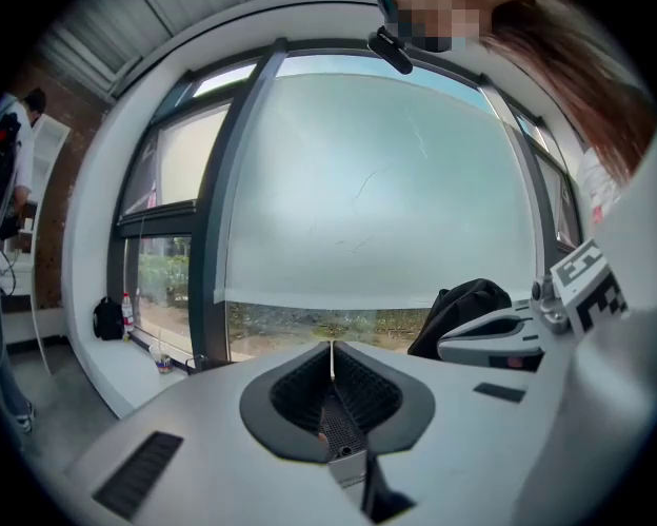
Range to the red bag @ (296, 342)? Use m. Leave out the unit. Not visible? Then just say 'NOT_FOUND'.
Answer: NOT_FOUND
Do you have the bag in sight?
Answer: yes
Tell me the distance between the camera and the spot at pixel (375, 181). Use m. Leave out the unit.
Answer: 0.54
